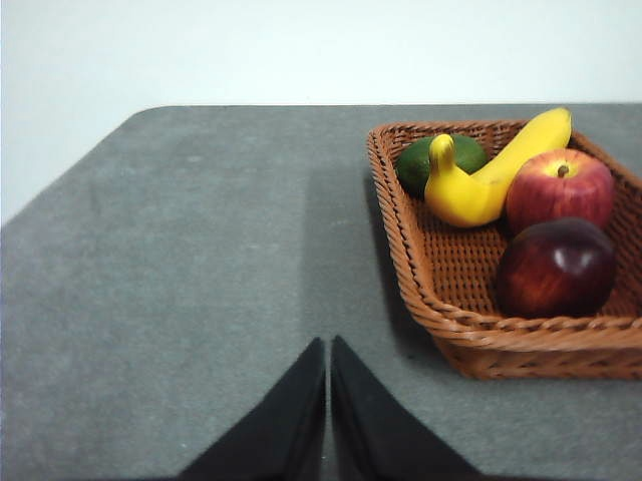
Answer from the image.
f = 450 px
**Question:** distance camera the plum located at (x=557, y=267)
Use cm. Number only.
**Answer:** 24.9

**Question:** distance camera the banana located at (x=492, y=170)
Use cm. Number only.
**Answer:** 37.1

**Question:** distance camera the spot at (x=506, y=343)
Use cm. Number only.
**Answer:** 20.6

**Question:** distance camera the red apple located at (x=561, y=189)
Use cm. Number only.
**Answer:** 30.8

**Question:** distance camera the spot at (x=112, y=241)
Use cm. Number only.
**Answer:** 37.9

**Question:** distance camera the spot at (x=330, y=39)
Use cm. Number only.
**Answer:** 65.3

